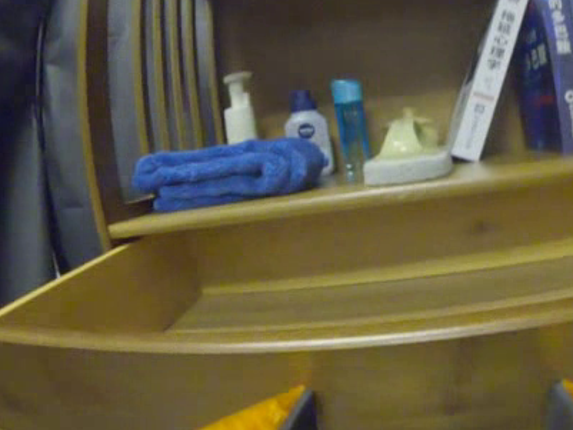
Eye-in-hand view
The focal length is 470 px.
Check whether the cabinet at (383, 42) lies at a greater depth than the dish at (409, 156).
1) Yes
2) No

1

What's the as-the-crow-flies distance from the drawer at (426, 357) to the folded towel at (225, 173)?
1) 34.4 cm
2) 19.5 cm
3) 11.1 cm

1

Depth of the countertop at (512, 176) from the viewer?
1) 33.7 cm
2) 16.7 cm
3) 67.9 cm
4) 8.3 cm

1

